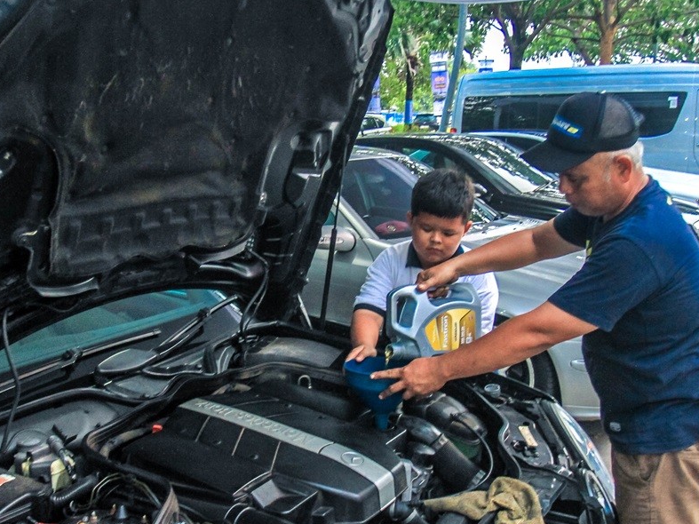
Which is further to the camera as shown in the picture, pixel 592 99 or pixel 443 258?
pixel 443 258

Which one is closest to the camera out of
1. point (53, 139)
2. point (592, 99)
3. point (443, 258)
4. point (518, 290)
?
point (53, 139)

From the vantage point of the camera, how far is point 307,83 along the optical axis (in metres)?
2.24

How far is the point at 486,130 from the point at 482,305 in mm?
9423

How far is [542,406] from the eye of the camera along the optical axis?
8.24 feet

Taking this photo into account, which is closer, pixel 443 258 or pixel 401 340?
pixel 401 340

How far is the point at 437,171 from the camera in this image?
2.81 metres

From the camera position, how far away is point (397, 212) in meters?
5.27

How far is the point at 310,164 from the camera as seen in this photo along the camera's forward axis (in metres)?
2.52

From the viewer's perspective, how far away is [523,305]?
14.1ft

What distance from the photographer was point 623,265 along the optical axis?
204 cm

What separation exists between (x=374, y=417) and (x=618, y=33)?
2001 cm

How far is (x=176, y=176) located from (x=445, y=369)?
36.8 inches

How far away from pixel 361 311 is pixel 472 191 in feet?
1.95

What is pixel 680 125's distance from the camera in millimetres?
10557

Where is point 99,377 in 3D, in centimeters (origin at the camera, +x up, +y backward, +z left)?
(-36, -234, 78)

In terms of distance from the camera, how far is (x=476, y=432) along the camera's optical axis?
92.1 inches

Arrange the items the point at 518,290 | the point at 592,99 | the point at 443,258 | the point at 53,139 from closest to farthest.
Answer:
the point at 53,139, the point at 592,99, the point at 443,258, the point at 518,290

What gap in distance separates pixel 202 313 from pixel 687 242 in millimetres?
1597

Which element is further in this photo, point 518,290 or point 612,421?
point 518,290

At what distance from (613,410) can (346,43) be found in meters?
1.33

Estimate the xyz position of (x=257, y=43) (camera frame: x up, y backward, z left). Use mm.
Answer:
(573, -1997, 243)

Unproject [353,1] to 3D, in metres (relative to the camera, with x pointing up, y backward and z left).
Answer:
(0.69, -2.04, -0.01)
